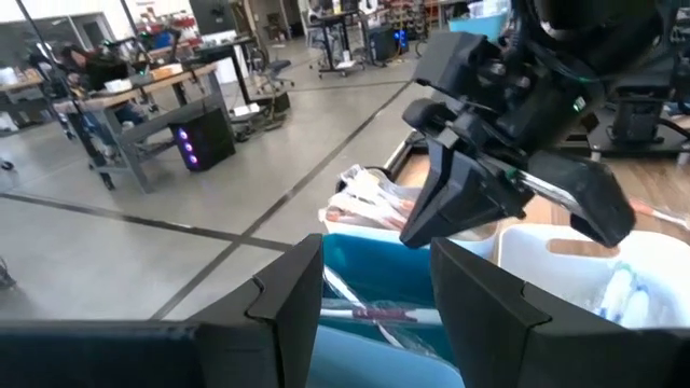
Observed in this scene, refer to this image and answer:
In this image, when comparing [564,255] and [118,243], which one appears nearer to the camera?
[564,255]

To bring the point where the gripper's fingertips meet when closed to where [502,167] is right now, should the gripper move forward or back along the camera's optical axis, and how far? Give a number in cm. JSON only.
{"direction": "forward", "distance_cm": 10.2}

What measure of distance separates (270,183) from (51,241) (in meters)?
1.719

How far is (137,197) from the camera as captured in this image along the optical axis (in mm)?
3111

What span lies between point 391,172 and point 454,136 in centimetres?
36.3

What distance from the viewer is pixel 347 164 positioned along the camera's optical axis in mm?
2881

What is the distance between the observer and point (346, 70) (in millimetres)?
5929

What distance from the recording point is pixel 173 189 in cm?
314.0

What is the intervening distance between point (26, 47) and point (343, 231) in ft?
19.991

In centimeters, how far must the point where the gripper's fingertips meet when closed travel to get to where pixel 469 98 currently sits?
13.9

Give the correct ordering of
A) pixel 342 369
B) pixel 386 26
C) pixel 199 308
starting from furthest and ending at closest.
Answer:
pixel 386 26, pixel 199 308, pixel 342 369

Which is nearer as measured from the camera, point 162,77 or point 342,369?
point 342,369

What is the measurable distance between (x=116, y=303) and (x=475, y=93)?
221.8 cm

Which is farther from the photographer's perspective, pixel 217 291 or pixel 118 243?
pixel 118 243

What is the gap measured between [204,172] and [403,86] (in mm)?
2776

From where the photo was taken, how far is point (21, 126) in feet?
16.725

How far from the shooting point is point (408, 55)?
5.972 m

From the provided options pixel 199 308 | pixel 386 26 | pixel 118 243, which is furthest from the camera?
pixel 386 26

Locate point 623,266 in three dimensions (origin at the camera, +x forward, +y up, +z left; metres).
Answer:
(0.303, -0.061, -0.243)

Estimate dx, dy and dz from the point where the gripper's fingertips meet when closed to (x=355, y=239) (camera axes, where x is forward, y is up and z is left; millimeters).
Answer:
(280, -29, 1)

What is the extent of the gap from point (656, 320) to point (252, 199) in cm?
257.1

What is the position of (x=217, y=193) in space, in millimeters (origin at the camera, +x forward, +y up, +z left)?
(2875, 27, 1071)

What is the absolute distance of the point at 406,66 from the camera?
5665 millimetres

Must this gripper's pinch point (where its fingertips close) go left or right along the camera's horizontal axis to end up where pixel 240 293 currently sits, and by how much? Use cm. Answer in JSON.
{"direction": "left", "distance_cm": 3.1}

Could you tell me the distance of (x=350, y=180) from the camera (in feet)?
1.430

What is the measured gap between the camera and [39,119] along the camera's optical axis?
17.143 feet

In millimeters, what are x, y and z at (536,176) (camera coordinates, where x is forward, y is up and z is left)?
(188, 11, -103)
